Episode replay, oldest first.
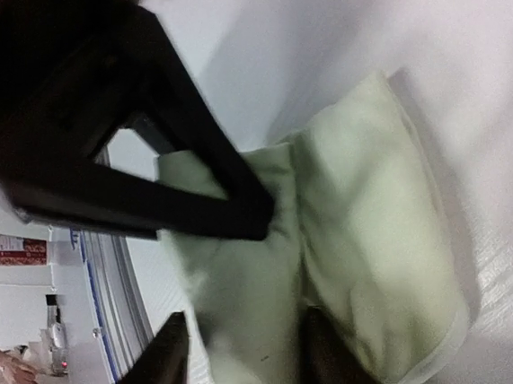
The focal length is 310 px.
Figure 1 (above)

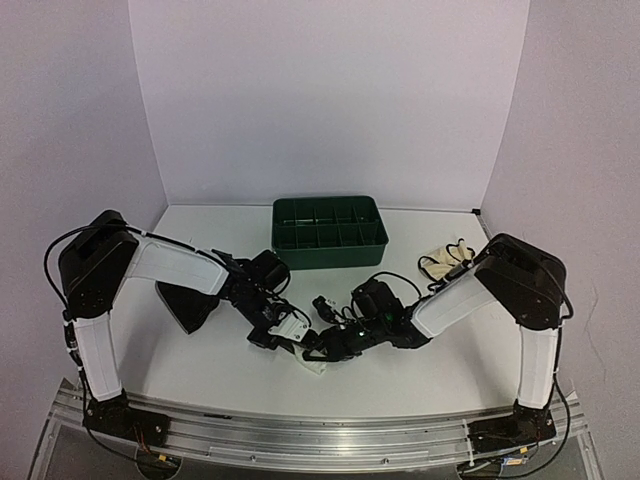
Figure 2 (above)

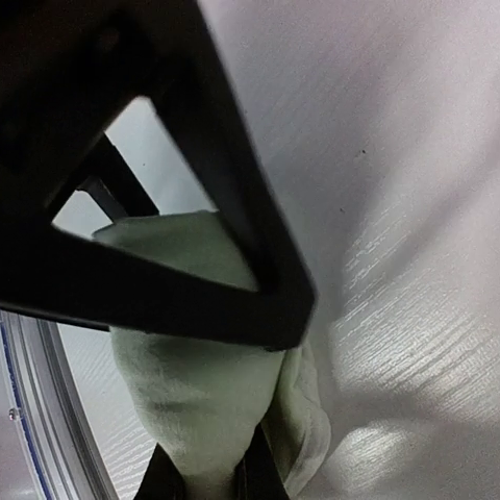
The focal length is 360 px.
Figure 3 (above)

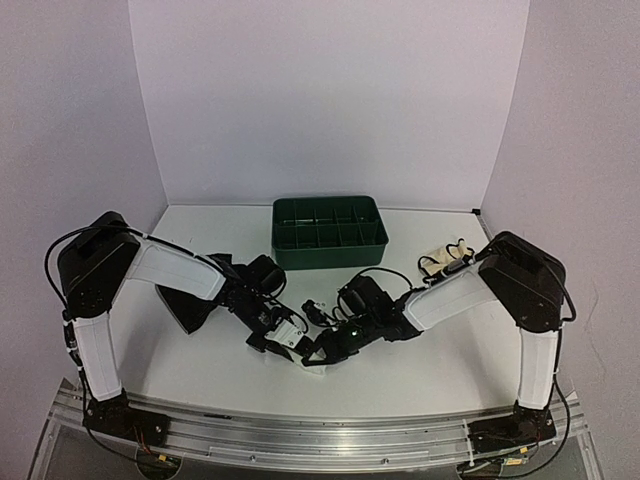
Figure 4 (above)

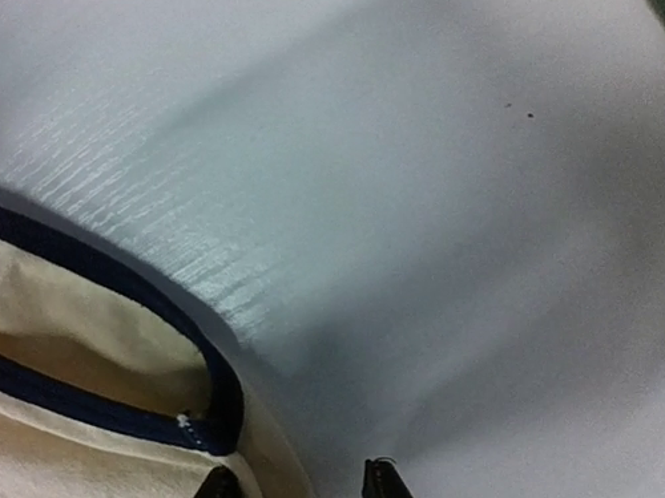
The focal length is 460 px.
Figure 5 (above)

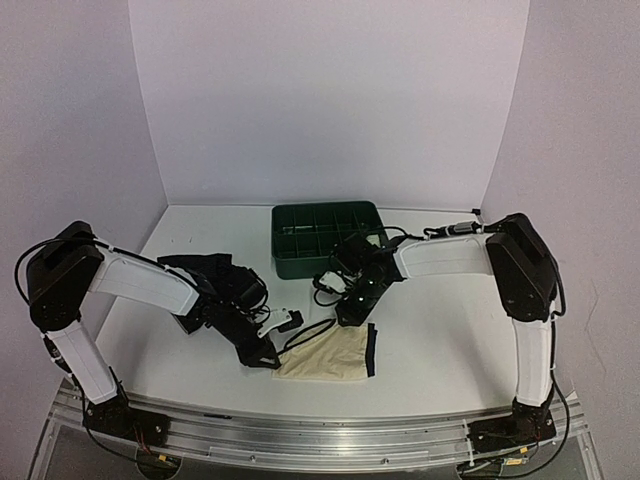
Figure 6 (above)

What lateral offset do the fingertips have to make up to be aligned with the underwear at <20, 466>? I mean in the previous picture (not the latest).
left by 7.2 cm
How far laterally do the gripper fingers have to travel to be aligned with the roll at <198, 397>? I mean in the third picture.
left by 0.2 cm
